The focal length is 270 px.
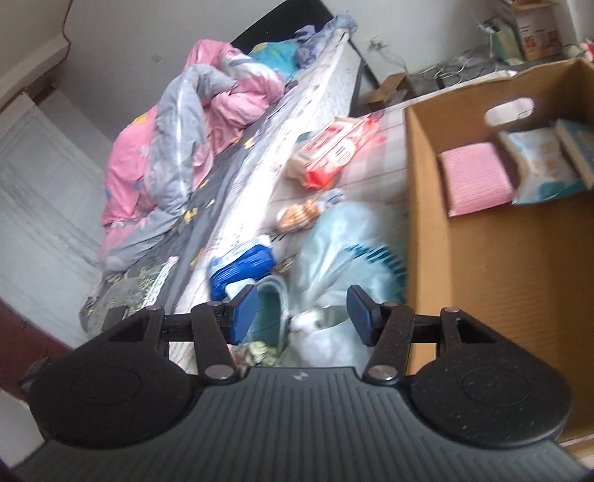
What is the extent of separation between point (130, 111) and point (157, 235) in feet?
8.147

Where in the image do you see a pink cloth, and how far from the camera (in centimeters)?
[475, 182], 29.2 centimeters

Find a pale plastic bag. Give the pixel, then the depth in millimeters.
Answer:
(345,241), 277 millimeters

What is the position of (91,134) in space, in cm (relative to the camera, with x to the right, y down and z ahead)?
(-277.1, -121.4, 274.5)

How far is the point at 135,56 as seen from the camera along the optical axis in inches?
76.63

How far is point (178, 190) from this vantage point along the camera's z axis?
0.968 m

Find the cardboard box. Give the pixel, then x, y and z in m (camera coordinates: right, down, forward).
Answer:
(520, 267), at (0.234, 0.045, 0.227)

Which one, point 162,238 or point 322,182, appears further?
point 162,238

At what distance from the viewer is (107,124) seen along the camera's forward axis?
9.105 ft

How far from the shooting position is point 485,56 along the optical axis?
3.906 feet

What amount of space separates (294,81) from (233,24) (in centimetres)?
114.0

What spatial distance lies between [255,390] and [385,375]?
0.029 metres

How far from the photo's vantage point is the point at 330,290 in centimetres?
23.4

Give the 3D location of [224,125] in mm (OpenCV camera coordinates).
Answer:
(-340, -442, 1136)

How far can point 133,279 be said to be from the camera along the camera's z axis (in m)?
0.716

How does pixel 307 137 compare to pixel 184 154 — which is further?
pixel 184 154

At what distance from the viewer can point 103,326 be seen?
2.076ft

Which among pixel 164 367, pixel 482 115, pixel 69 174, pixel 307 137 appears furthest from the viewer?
pixel 69 174

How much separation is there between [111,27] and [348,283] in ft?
9.927

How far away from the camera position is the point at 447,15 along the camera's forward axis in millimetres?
1207

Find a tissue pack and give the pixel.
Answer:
(542, 163)
